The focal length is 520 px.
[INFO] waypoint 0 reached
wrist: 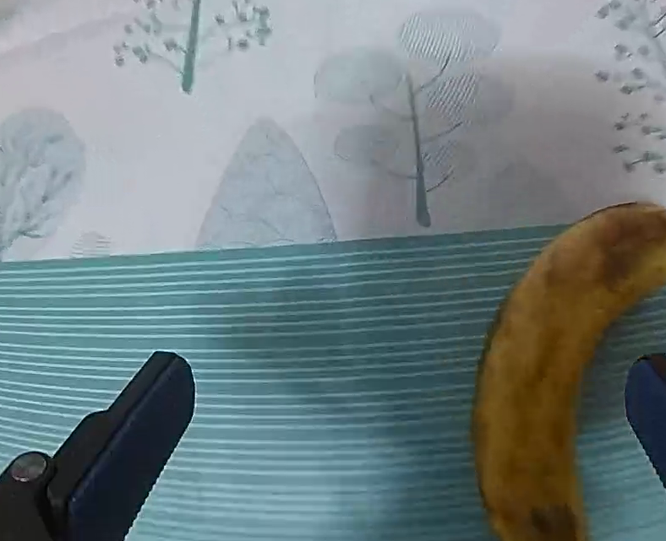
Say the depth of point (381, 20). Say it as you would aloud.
twenty-two centimetres
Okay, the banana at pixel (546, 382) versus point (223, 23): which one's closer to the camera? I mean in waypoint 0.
the banana at pixel (546, 382)
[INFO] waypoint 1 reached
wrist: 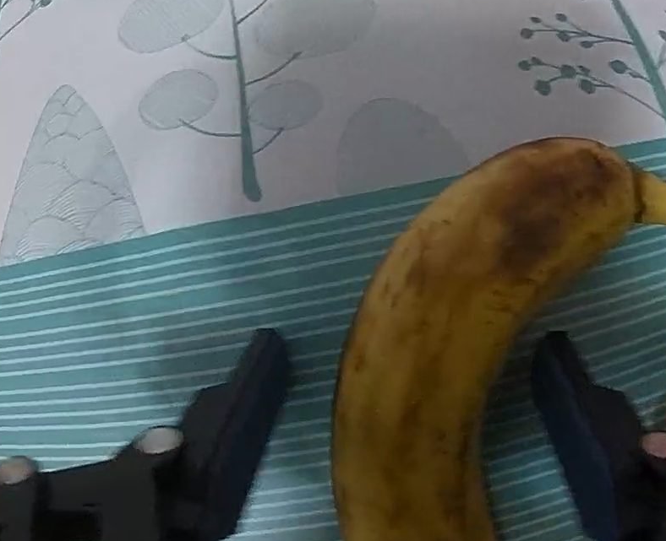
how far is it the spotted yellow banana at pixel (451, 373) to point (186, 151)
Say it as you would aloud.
nine centimetres
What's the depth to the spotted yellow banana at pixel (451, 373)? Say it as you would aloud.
ten centimetres
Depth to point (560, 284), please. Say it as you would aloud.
eleven centimetres
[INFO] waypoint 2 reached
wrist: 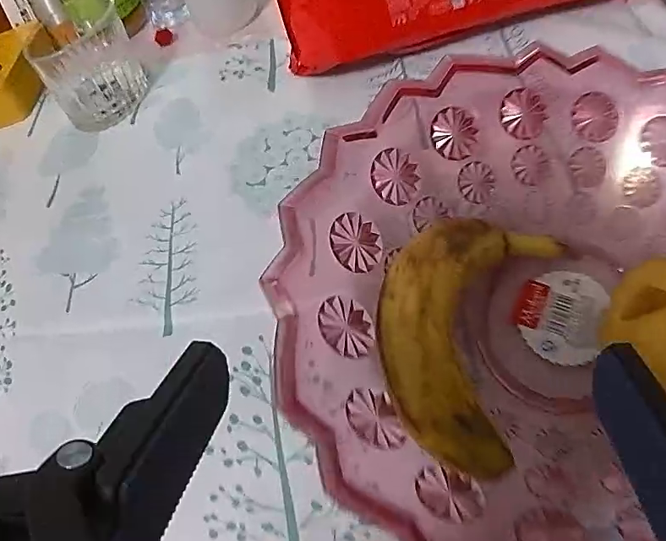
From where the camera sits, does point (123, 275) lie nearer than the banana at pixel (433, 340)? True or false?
false
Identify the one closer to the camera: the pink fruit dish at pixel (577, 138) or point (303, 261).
point (303, 261)
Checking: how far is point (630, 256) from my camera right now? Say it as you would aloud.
twenty-six centimetres
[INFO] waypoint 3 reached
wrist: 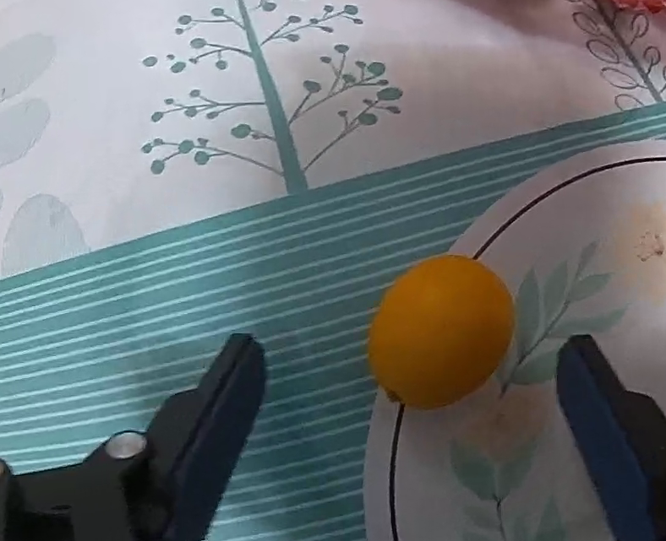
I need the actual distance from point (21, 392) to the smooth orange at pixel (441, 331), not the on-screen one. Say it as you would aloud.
thirteen centimetres
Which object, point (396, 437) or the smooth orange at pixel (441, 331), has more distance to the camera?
point (396, 437)
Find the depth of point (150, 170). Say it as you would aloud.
sixteen centimetres
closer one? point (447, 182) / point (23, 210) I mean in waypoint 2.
point (447, 182)
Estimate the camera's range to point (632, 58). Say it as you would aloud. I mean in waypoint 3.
fifteen centimetres
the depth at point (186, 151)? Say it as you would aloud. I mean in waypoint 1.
fourteen centimetres
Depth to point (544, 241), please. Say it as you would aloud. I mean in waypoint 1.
ten centimetres
